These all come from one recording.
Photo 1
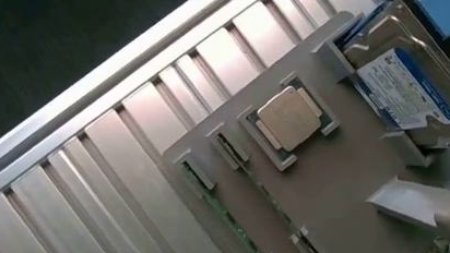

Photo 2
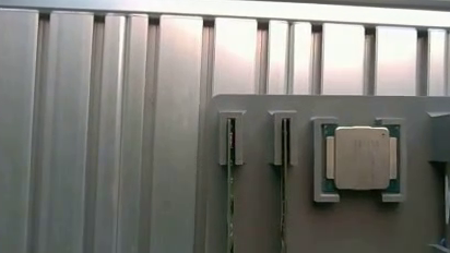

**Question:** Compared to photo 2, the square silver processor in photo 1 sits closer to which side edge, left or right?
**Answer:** left

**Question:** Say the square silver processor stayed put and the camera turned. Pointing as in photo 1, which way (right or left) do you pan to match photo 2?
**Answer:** left

